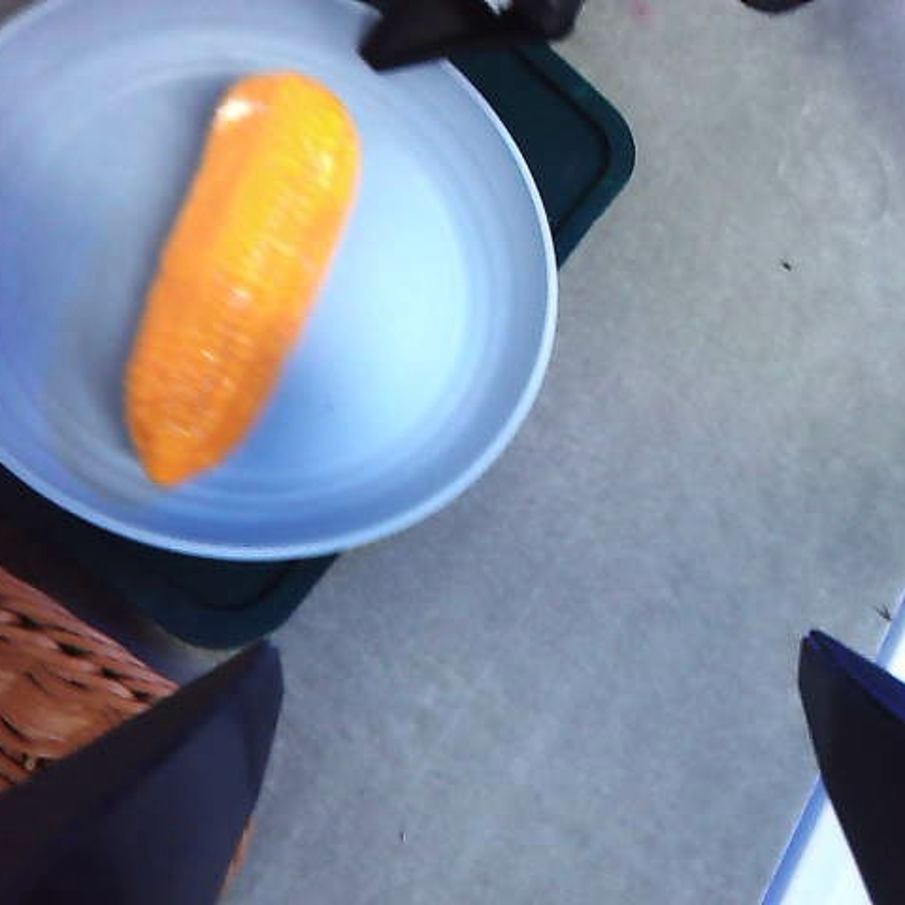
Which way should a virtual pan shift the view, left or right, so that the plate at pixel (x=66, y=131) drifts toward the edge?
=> Right.
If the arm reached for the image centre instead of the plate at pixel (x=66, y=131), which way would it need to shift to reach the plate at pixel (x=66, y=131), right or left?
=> Left.
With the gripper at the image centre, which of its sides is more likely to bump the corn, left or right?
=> Left.
